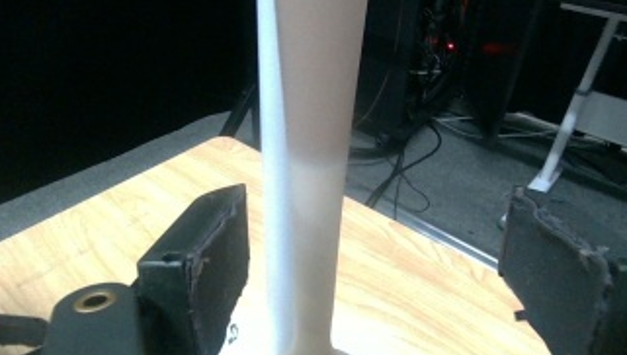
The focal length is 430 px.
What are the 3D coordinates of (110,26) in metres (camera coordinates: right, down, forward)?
(-0.662, -0.494, 1.437)

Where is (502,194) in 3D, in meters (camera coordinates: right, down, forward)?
(0.738, 0.065, 1.615)

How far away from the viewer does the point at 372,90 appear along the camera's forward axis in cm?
175.1

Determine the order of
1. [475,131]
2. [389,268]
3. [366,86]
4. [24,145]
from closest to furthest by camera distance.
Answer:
[389,268] → [24,145] → [366,86] → [475,131]

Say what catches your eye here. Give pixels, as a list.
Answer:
- handle (311, 110)

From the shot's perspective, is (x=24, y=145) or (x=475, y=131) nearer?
(x=24, y=145)

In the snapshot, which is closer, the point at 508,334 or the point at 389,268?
the point at 508,334

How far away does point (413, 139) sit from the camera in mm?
1948

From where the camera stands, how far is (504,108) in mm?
1760

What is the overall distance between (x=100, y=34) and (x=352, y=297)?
136.4cm

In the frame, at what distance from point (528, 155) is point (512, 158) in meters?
0.086

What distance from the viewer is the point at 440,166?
177.1cm

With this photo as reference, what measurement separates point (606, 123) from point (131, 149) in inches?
67.87

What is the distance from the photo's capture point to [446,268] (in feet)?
1.528

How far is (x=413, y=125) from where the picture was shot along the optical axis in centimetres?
192.1

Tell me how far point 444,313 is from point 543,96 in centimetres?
186.3

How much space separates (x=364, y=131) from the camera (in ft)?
6.216

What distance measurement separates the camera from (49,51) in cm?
132.8
